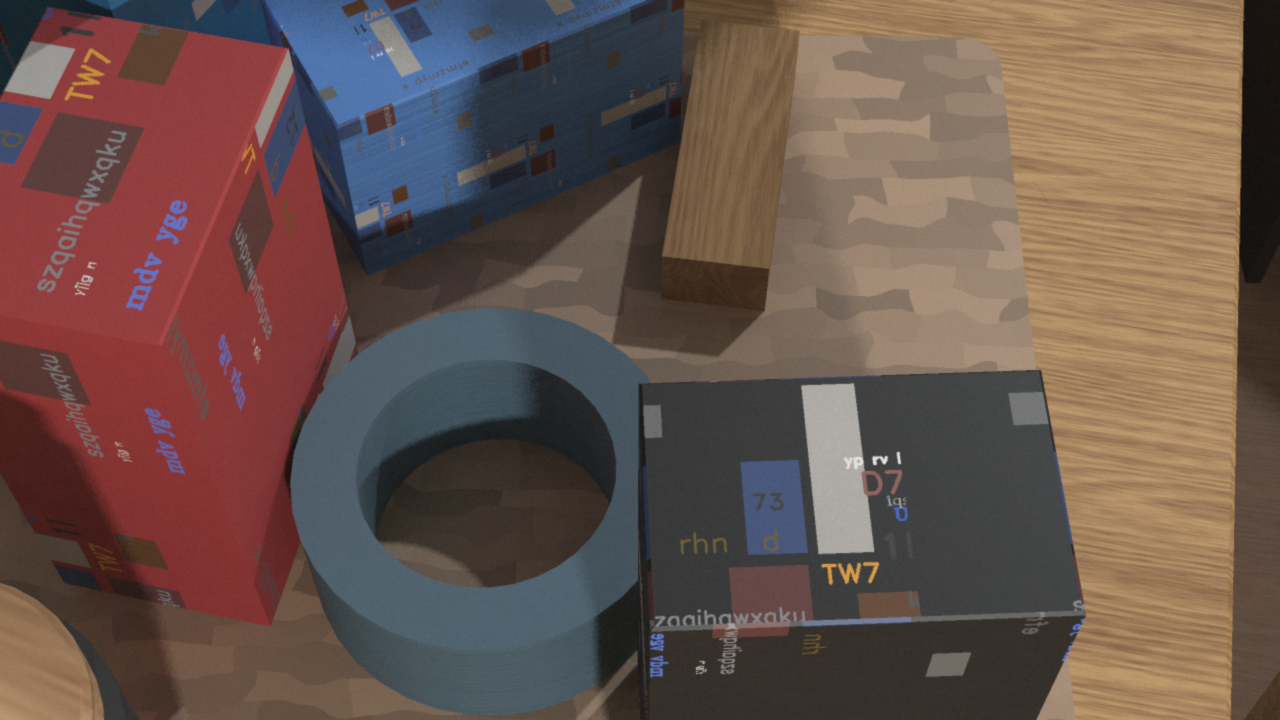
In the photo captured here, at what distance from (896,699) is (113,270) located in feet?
0.695

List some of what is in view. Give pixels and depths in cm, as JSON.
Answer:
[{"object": "block", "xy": [730, 166], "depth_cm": 64.1}]

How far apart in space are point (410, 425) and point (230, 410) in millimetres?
92

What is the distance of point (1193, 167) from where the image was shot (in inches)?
26.50

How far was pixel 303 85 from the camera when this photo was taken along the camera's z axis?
601 millimetres

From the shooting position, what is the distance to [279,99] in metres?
0.493

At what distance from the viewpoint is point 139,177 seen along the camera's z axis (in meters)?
0.469

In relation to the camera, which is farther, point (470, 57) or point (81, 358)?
point (470, 57)

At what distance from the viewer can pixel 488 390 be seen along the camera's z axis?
586 mm

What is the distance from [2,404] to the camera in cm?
48.7

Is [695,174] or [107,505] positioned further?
[695,174]

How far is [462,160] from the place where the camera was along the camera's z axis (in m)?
0.622

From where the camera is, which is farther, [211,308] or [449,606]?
[449,606]

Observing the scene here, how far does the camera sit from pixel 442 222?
2.110 feet

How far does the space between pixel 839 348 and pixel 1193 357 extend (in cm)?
11.8

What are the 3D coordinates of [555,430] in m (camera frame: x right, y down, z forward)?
(-0.027, 0.022, 0.598)

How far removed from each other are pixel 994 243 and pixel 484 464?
194 mm

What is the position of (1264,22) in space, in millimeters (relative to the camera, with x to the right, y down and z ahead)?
(567, -307, 1716)
